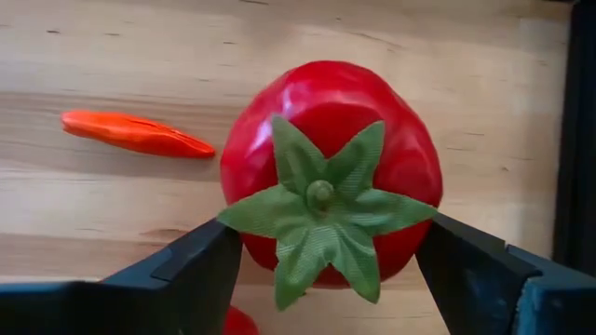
(1) If you stuck a marker halfway between the pepper located at (133, 133) and the round red tomato located at (330, 96), which side of the marker would the pepper located at (133, 133) be on, left or right?
Solution: left
(2) To slide the pepper located at (133, 133) away from the centre of the photo, which side of it should I push, left or right?
Solution: right
